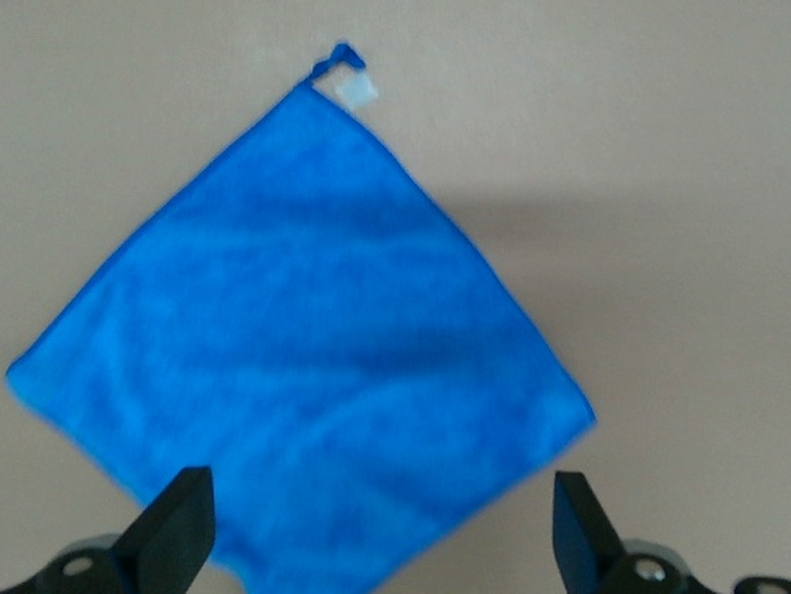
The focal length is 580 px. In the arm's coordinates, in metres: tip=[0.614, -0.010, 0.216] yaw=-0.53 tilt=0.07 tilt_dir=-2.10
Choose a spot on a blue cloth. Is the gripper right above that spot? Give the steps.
Blue cloth: pixel (298, 331)
Where the gripper would land: (406, 304)
Offset right in the picture ≈ -0.071 m
Offset up in the picture ≈ -0.017 m
Picture right, in the arm's axes = (cos(yaw), sin(yaw)) = (cos(-0.53), sin(-0.53)) = (0.863, -0.506)
Picture up, in the arm's axes = (-sin(yaw), cos(yaw)) = (0.506, 0.863)
Move = offset right × picture right + offset up × picture up = -0.071 × (0.863, -0.506) + (-0.017) × (0.506, 0.863) = (-0.070, 0.021) m
New position = tip + move = (0.614, -0.010) + (-0.070, 0.021) = (0.544, 0.011) m
Length of the move = √((-0.070)² + 0.021²) = 0.073 m
Lined up (within 0.02 m)? 0.073 ≥ 0.02, so no
